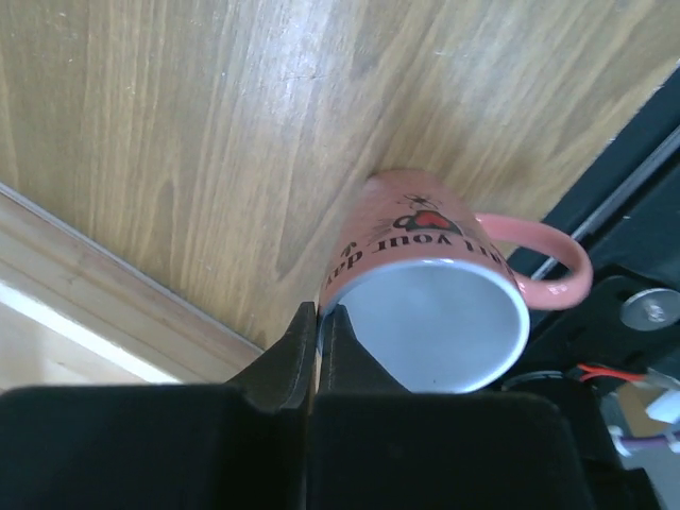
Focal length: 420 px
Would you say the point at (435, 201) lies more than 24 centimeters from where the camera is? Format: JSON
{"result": false}
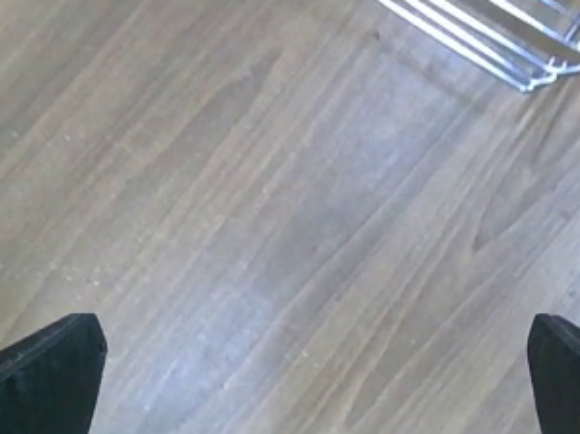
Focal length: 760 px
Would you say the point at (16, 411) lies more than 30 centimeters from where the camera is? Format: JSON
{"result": false}
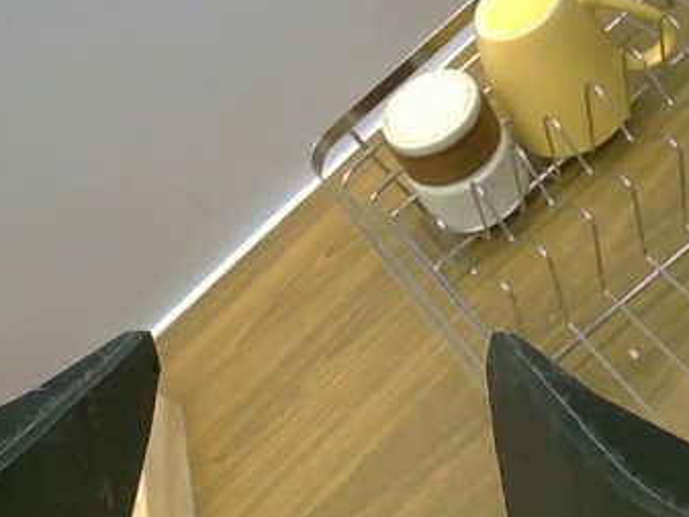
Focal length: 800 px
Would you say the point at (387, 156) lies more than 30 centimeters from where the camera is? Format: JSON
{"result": true}
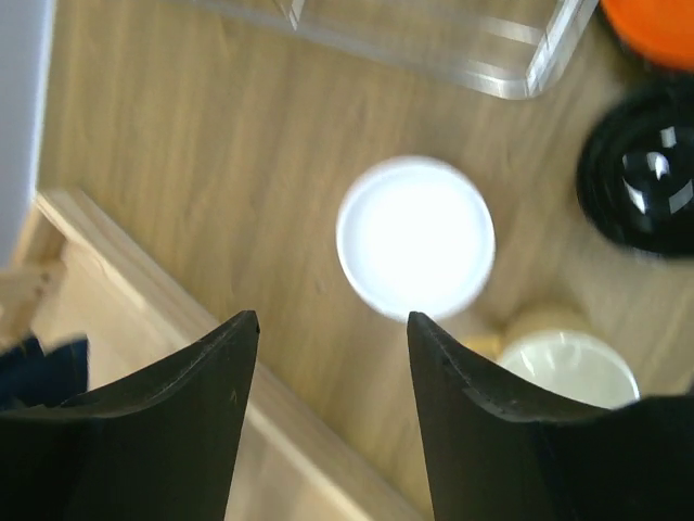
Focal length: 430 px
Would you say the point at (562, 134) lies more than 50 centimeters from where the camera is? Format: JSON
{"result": false}
